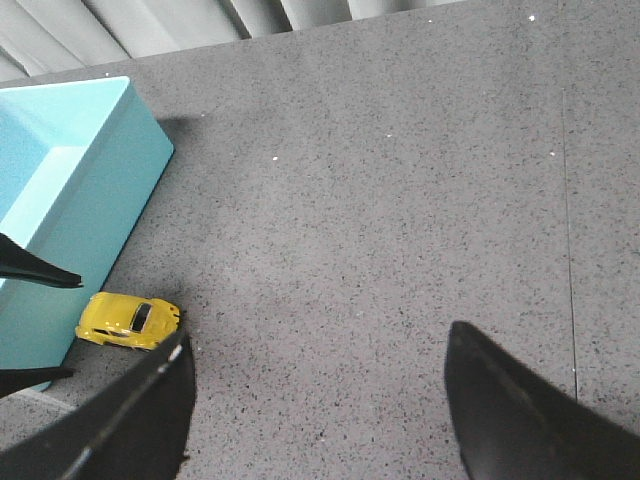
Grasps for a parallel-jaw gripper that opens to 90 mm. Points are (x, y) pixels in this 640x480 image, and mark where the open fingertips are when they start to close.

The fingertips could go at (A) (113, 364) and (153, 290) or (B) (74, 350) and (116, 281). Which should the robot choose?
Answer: A

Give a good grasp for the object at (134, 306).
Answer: [[116, 357], [143, 294]]

